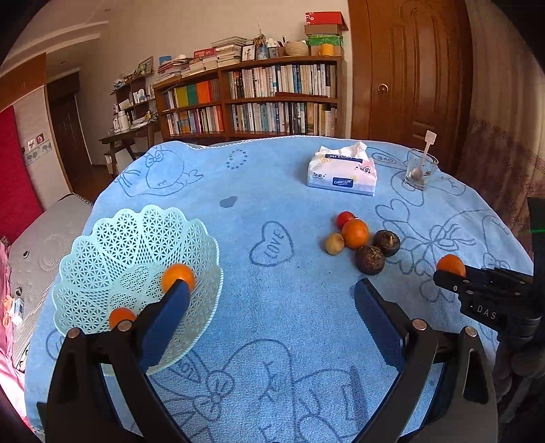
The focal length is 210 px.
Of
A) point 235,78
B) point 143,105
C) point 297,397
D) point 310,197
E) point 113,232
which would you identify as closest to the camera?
point 297,397

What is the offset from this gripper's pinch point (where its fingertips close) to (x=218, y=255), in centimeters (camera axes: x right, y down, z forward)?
(-5.3, -0.2, 7.6)

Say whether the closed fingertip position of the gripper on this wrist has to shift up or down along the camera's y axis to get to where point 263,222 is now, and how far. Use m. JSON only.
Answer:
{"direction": "up", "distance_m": 0.037}

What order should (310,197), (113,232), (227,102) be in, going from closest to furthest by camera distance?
(113,232) → (310,197) → (227,102)

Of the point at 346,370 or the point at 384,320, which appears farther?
the point at 346,370

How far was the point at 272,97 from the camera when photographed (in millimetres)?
1174

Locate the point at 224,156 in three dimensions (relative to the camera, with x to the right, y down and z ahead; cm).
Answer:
(-11.1, -16.2, 48.6)

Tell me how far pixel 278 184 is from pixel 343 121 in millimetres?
1016

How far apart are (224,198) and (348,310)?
27.0cm

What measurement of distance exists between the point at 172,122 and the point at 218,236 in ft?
6.161

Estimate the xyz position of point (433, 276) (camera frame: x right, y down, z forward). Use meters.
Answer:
(0.179, 0.058, 0.173)

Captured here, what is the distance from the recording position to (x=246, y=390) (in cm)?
13.9

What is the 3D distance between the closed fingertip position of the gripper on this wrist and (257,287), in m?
0.104

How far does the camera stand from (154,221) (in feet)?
0.819

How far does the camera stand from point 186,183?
0.422 m

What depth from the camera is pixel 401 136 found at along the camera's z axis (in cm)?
111.8

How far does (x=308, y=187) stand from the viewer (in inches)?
15.08

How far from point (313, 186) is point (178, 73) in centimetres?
167.3

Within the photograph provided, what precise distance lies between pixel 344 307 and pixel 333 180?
0.230 m

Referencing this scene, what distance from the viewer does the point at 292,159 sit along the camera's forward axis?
465mm

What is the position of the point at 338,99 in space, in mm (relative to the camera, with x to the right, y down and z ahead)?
(392, -710, 1008)

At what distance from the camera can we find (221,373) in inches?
5.96

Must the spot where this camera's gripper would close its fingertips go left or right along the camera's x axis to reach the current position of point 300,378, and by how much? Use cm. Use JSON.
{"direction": "right", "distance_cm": 2.7}

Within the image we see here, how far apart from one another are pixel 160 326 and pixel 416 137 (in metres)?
1.548

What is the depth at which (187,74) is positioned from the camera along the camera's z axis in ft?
4.091

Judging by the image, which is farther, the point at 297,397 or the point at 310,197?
the point at 310,197

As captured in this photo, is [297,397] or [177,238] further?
[177,238]
